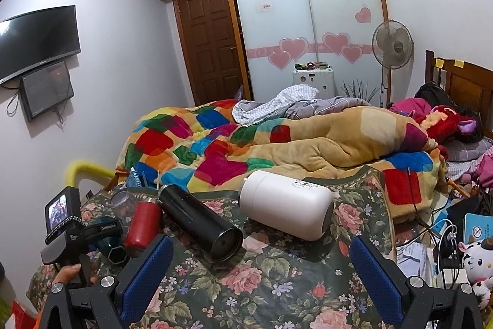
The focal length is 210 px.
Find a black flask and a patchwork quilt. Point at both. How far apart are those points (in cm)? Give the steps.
Black flask: pixel (201, 222), depth ≈ 30.4 cm
Patchwork quilt: pixel (266, 151), depth ≈ 72.6 cm
Offset across the image ≈ 19.4 cm
Depth offset = 72.6 - 30.4 = 42.2 cm
Straight-line distance = √(offset across the image² + depth offset²) = √(19.4² + 42.2²) = 46.4 cm
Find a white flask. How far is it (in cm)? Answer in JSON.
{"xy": [286, 208], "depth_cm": 28.9}
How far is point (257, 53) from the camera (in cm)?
185.5
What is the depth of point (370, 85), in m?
1.822
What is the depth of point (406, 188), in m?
0.468
